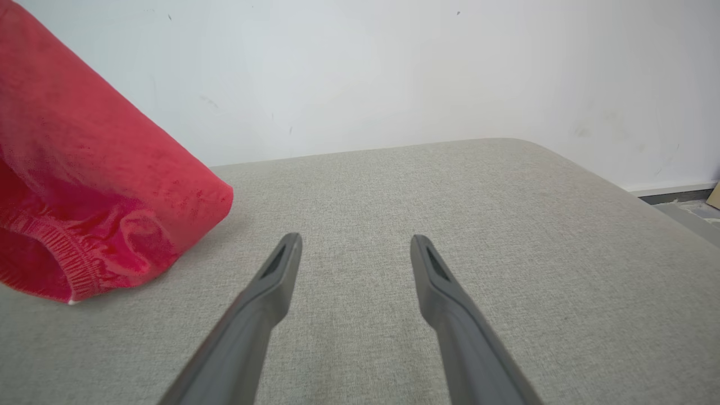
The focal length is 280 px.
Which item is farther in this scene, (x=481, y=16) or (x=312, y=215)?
(x=481, y=16)

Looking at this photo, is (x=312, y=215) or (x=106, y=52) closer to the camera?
(x=312, y=215)

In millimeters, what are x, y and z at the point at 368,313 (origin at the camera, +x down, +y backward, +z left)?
(76, -186, -7)

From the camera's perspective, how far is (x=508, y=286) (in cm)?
19.6

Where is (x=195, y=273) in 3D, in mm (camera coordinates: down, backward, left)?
(59, -224, 132)

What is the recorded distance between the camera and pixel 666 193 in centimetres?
80.7

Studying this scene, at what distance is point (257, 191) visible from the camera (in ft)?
1.084

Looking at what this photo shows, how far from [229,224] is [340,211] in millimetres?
110

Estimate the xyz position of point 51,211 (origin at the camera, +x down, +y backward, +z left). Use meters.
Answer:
(0.007, -0.183, 0.212)

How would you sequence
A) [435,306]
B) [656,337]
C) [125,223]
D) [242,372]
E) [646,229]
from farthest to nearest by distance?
1. [646,229]
2. [125,223]
3. [656,337]
4. [435,306]
5. [242,372]

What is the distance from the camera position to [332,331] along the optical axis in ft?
0.582

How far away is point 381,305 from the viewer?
0.190m

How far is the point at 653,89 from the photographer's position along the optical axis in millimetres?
642

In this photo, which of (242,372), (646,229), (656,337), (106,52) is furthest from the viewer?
(106,52)

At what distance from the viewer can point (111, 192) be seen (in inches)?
7.53

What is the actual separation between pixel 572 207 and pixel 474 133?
1.424ft

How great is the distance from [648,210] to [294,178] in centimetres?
38.9

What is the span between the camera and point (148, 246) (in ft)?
0.686

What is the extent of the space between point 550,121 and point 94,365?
0.865 metres

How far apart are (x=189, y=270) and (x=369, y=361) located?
0.164 meters

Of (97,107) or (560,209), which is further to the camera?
(560,209)

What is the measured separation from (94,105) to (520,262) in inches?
12.50

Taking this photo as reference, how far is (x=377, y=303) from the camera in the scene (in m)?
0.191
